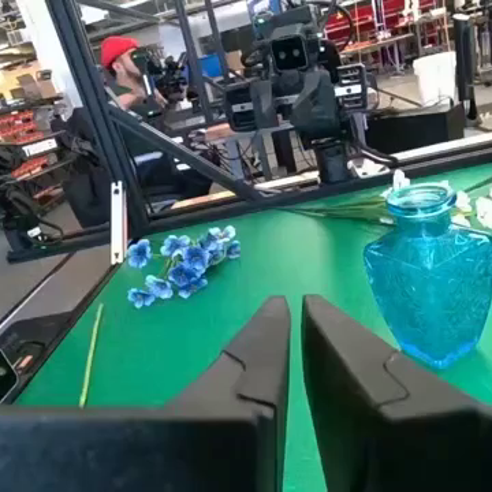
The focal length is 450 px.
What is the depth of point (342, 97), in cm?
57.4
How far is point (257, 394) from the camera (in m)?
0.061
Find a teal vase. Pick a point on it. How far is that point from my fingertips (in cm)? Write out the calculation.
Where the fingertips would meet: pixel (293, 319), depth ≈ 10.9 cm
Teal vase: pixel (429, 261), depth ≈ 27.8 cm
Forward = object depth − fingertip depth = 27.8 − 10.9 = 16.9 cm
Right of the fingertips ≈ 10.2 cm
Down from the fingertips ≈ -0.7 cm
Total distance = √(forward² + right² + down²) = √(16.9² + 10.2² + (-0.7)²) = 19.8 cm
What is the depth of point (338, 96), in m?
0.576
